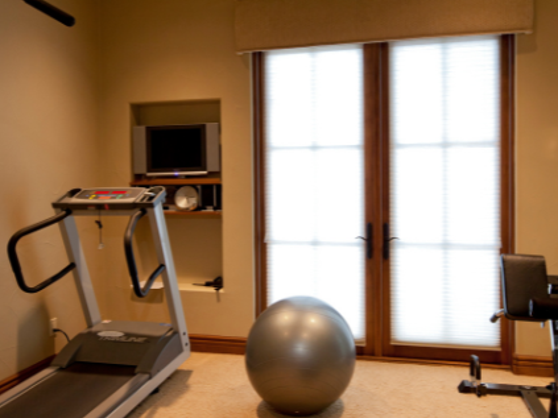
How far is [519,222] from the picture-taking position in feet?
12.7

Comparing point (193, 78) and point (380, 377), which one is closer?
point (380, 377)

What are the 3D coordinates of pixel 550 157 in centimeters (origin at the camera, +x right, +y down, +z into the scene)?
(195, -37, 381)

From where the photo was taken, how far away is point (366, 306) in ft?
13.9

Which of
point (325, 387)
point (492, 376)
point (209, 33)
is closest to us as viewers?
point (325, 387)

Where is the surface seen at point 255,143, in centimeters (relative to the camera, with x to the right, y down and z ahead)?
(-19, -54, 446)

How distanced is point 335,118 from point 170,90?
1.42m

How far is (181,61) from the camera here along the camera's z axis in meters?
4.58

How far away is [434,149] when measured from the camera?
160 inches

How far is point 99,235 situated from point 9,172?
113cm

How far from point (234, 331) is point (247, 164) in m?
1.40

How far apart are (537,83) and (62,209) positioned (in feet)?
11.2

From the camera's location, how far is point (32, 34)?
3.91 m

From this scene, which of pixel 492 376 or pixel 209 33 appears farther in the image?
pixel 209 33

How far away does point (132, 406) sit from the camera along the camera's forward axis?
3.15 m

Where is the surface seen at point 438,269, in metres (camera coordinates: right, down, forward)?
(1.22, 0.47, 4.07)

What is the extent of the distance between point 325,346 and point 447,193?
171 cm

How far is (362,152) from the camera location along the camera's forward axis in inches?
166

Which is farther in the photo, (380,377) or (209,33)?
(209,33)

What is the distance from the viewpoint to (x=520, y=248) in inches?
152

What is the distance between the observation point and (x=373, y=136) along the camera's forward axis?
13.7ft

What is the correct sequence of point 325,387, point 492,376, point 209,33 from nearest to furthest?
1. point 325,387
2. point 492,376
3. point 209,33

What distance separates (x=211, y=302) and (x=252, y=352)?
1.47m
